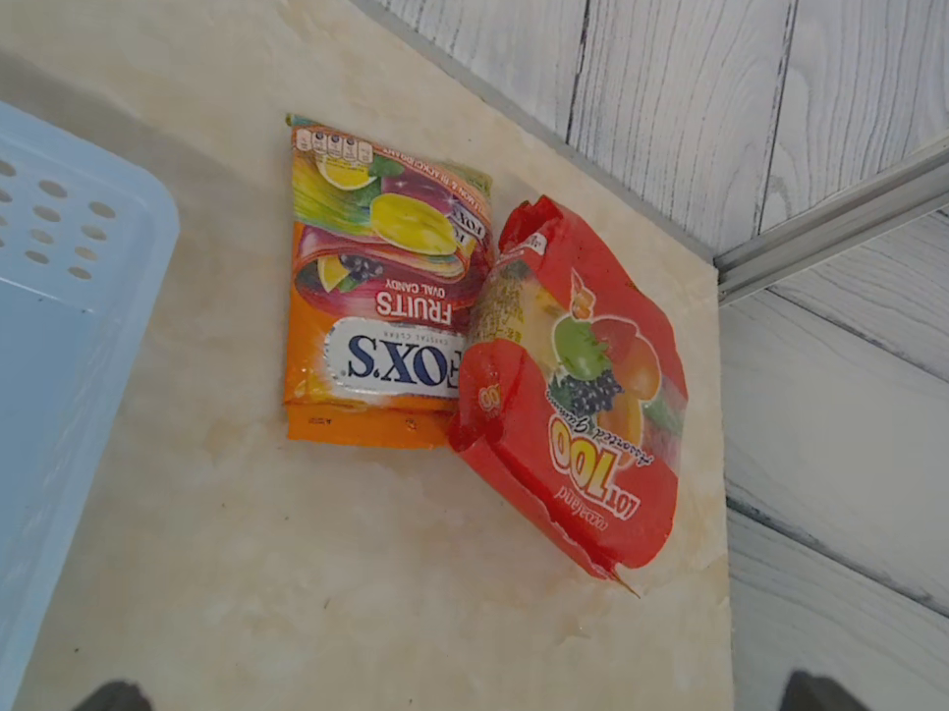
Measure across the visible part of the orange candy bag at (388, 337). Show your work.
True size ≈ 14.7 cm
Edges: (387, 447), (391, 149)
Size in the image = √((391 - 387)² + (447 - 149)²) = 298 px
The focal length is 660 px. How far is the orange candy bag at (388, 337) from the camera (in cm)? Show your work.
Depth = focal length · true size / size in the image = 660 · 14.7 / 298 = 32.6 cm
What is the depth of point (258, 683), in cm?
26.0
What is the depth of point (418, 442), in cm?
32.4
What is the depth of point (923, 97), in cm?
45.0
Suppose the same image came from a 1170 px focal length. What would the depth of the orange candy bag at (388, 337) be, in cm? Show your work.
Depth = focal length · true size / size in the image = 1170 · 14.7 / 298 = 57.7 cm
